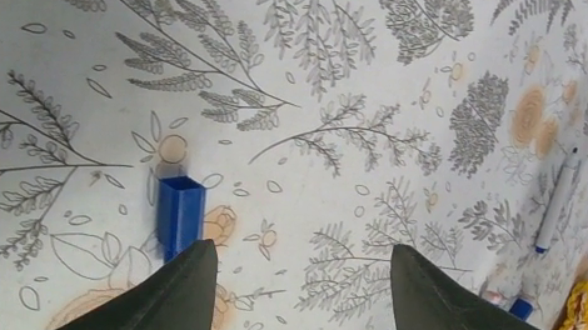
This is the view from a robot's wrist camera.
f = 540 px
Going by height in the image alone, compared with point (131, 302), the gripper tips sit higher.
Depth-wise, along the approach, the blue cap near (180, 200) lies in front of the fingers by 2.9cm.
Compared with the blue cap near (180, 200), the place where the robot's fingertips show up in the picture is lower.
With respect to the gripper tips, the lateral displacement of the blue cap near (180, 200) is 4.2cm to the left.
